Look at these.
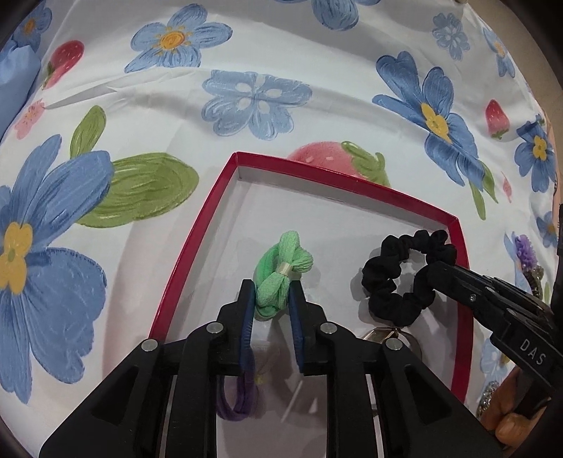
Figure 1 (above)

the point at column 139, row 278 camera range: 4.8 in.
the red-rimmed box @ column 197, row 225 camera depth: 5.0 in.
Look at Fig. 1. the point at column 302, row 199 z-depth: 6.6 in.
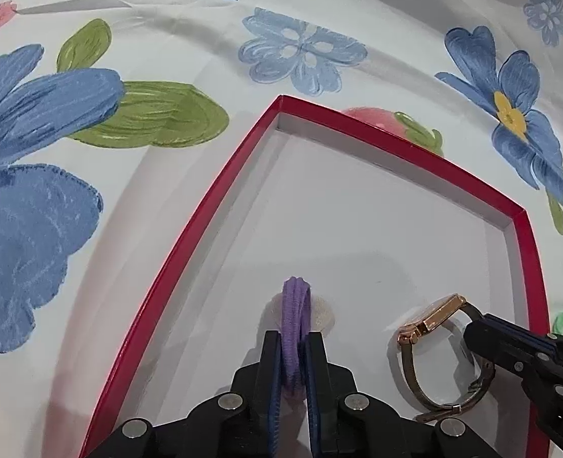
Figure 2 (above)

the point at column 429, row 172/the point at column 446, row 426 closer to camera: The point at column 446, row 426.
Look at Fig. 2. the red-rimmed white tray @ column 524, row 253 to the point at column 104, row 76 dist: 13.3 in.
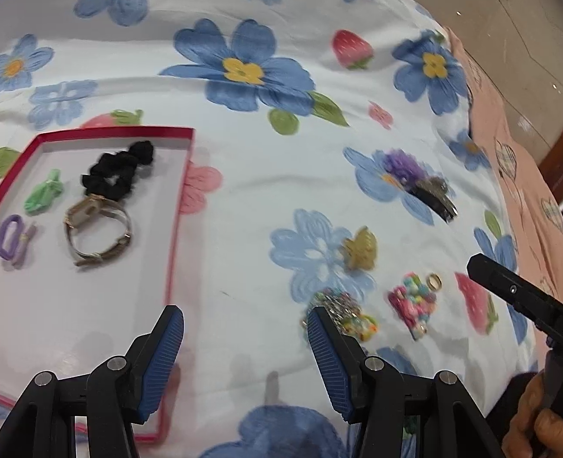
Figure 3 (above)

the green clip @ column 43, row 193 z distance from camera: 7.1 in.
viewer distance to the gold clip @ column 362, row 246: 9.8 in.
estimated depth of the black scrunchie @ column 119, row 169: 8.6 in.
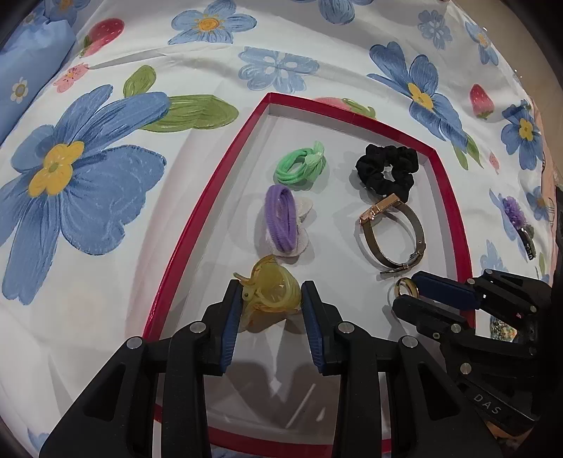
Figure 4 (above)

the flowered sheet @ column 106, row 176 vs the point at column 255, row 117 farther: The point at column 255, row 117.
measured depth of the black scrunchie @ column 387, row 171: 6.9 in.
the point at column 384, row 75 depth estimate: 11.5 in.
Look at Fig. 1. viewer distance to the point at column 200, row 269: 5.2 in.
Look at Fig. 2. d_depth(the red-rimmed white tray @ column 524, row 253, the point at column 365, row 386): 2.1 in.
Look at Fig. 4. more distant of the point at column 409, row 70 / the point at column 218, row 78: The point at column 409, row 70.
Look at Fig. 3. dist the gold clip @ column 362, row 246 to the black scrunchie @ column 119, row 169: 9.6 in.
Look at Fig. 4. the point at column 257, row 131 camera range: 7.5 in.
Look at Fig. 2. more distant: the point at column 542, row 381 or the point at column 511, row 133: The point at column 511, row 133.
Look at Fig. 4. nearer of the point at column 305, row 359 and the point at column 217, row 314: The point at column 217, row 314.
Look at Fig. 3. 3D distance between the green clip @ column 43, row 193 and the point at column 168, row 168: 5.4 in.
